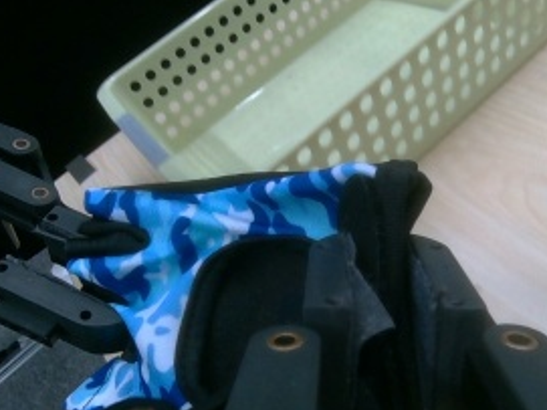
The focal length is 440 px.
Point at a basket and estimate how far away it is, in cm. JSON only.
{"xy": [289, 83], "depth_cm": 39.7}
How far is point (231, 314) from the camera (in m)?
0.09
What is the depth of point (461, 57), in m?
0.26
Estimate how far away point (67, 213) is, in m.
0.14
